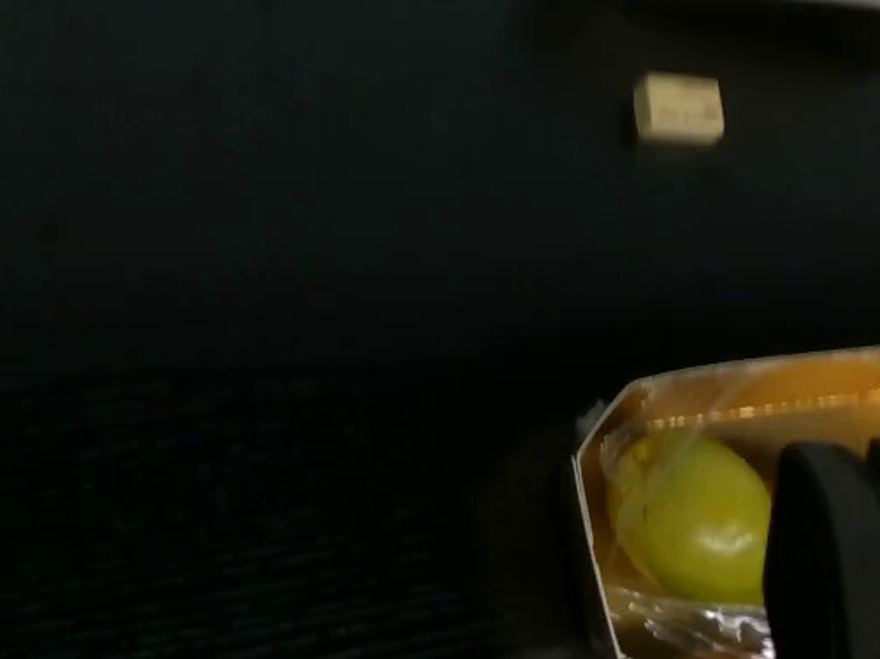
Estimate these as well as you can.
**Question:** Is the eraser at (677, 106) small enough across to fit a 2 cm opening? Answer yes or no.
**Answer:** No.

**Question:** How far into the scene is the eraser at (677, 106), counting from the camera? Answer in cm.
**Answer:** About 43.5 cm.

